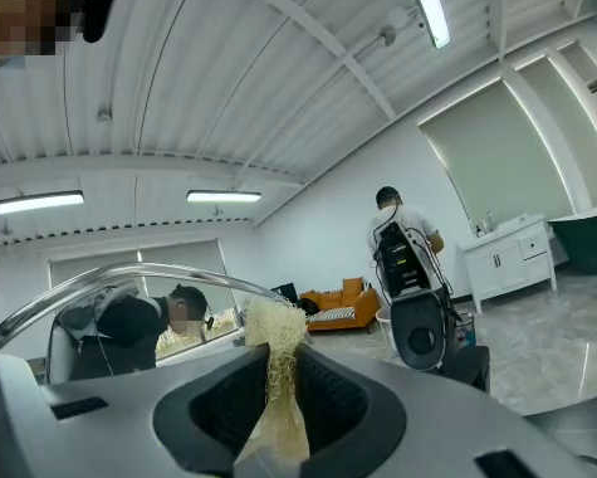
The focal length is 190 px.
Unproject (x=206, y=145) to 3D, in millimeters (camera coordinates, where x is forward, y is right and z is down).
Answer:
(2039, -1083, -1149)

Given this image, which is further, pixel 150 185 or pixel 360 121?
pixel 360 121

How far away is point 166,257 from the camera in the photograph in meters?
3.287

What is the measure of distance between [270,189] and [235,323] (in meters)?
2.952

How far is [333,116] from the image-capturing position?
2329 millimetres

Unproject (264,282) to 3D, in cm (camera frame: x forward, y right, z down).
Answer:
(447.1, -81.9, 105.0)

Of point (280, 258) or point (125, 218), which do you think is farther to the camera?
point (280, 258)

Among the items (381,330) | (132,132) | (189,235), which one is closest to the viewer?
(132,132)

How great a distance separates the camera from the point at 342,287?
333.2 cm

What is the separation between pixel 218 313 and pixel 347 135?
4122 millimetres

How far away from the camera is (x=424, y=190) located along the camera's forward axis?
7.875ft

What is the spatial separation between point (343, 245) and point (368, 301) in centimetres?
104.0

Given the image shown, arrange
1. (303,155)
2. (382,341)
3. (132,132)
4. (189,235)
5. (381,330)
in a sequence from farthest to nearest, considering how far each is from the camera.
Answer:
(189,235) → (303,155) → (381,330) → (382,341) → (132,132)

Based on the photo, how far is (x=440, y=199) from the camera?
2.262 meters

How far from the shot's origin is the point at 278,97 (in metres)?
1.795

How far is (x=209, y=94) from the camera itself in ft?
4.768

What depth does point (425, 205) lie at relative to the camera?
2402 mm

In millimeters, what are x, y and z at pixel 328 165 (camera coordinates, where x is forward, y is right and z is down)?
(3181, 524, -1265)

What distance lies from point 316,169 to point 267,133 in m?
1.298

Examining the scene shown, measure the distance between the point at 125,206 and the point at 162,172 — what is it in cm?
118.6

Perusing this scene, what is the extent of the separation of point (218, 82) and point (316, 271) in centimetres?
327.4

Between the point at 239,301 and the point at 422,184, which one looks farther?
the point at 239,301

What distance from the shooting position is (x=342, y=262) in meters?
3.315
